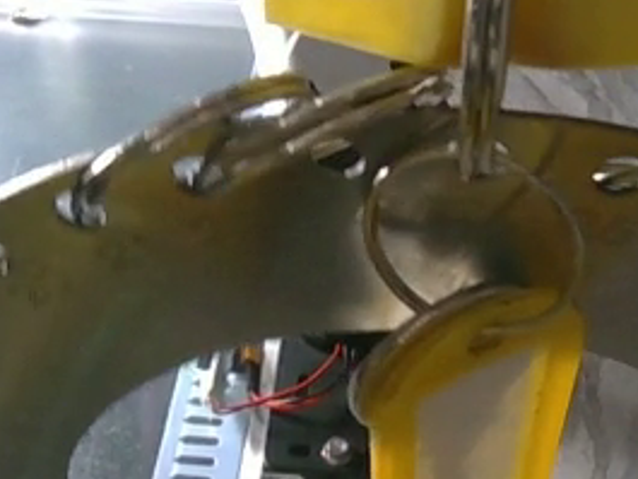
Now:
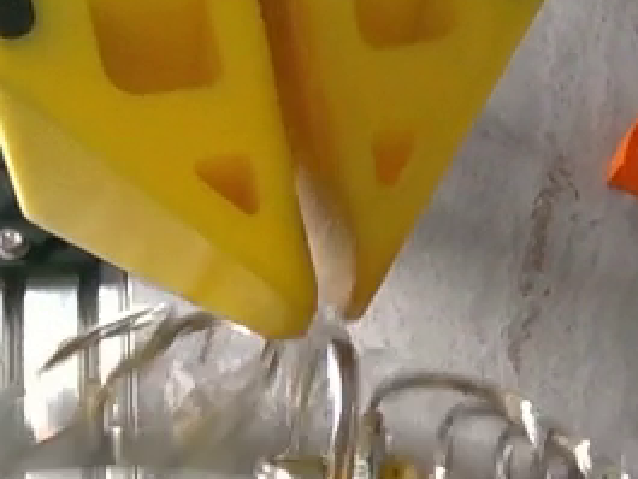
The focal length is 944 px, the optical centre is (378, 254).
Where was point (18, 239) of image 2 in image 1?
[343, 447]
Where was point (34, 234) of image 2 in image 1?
[358, 441]
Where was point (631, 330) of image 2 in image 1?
out of view
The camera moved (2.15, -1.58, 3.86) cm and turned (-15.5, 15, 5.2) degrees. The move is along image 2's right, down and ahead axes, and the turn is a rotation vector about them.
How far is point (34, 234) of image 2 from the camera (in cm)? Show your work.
In image 1: (358, 441)
Lens distortion: small
Corrected for the turn = (358, 441) rotated by (15.5, -15, -5.2) degrees = (111, 197)
Disparity in x = 111 - 34 = 77 px
Pixels from centre = 111 - 378 = -267 px
Depth = (focal length * move right - pixels from centre * move ahead) / disparity = (944 * 2.15 - (-267) * 3.86) / 77 = (2029.6 - (-1030.62)) / 77 = 3060.22 / 77 = 39.7 cm
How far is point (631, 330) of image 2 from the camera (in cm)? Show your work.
In image 1: out of view, so can't triangulate
Depth by eye ≈ 44.3 cm
